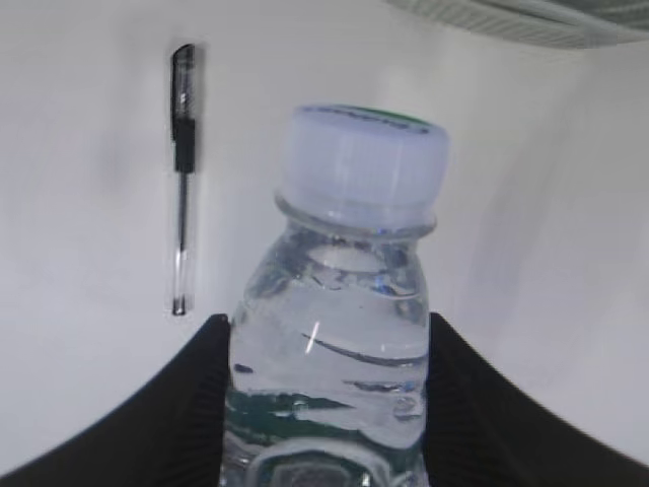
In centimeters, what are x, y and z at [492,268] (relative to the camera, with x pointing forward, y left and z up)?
(28.5, -9.5, -2.5)

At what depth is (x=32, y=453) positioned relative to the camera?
30.6 centimetres

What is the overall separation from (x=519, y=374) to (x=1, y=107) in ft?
1.075

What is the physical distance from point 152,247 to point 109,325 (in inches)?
2.14

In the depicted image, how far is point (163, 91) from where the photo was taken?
269 millimetres

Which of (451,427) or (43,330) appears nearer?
(451,427)

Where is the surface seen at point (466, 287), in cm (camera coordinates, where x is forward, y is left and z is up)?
(28.7, -8.1, -3.6)

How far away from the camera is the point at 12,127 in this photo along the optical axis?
0.895ft

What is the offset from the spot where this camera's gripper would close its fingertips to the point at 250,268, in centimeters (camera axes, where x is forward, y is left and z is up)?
(16.5, 4.2, 0.0)

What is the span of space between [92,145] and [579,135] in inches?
10.44

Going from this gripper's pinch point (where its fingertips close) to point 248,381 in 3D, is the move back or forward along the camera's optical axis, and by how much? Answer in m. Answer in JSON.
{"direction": "back", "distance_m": 0.022}

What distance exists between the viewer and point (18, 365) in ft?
0.974

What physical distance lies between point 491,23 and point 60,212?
24.2cm

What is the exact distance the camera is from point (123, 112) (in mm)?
271

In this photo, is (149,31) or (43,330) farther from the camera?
(43,330)

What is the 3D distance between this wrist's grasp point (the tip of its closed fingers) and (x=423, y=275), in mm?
171

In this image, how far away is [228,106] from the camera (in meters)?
0.271

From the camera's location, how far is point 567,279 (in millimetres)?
285

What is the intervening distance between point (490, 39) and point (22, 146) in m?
0.258

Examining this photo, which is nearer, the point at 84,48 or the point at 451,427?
the point at 451,427

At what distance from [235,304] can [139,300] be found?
5.6 cm

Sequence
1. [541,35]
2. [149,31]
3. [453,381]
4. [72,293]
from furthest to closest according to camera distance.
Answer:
1. [72,293]
2. [149,31]
3. [541,35]
4. [453,381]

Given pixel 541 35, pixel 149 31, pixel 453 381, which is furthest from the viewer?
pixel 149 31

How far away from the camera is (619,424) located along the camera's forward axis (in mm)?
299

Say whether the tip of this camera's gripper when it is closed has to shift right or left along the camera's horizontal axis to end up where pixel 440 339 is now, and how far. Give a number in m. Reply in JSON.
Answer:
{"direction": "right", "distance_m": 0.025}

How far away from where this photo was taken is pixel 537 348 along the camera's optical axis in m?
0.292

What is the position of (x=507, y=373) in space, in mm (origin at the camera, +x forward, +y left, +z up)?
(295, -107, -88)
